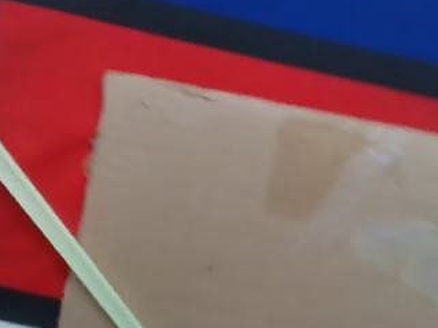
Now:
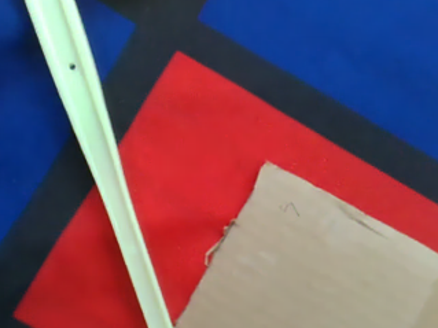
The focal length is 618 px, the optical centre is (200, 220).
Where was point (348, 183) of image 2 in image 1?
[182, 67]
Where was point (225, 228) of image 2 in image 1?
[92, 141]
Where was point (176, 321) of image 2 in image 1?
[77, 233]
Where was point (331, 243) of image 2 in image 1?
[184, 124]
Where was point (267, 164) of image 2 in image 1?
[108, 73]
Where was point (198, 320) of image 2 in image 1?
[95, 225]
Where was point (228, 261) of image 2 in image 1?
[103, 167]
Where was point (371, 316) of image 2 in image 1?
[236, 173]
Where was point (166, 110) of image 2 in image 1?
[6, 54]
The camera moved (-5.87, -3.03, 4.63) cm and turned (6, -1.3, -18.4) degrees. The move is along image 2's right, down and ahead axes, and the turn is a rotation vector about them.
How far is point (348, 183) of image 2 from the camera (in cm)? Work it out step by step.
In image 1: (182, 67)
Lens distortion: small
With the camera's turn undone = (182, 67) rotated by (-6, 1.3, 18.4) degrees = (234, 137)
Shift in x = 234 - 348 = -114 px
Pixels from centre = 234 - 200 = 34 px
Depth = (focal length * move right - pixels from centre * move ahead) / shift = (618 * (-5.87) - 34 * 4.63) / (-114) = (-3627.66 - 157.42) / (-114) = -3785.08 / (-114) = 33.2 cm
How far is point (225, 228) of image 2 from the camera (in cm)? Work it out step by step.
In image 1: (92, 141)
Lens distortion: small
With the camera's turn undone = (92, 141) rotated by (-6, 1.3, 18.4) degrees = (127, 178)
Shift in x = 127 - 225 = -98 px
Pixels from centre = 127 - 200 = -73 px
Depth = (focal length * move right - pixels from centre * move ahead) / shift = (618 * (-5.87) - (-73) * 4.63) / (-98) = (-3627.66 - (-337.99)) / (-98) = -3289.67 / (-98) = 33.6 cm
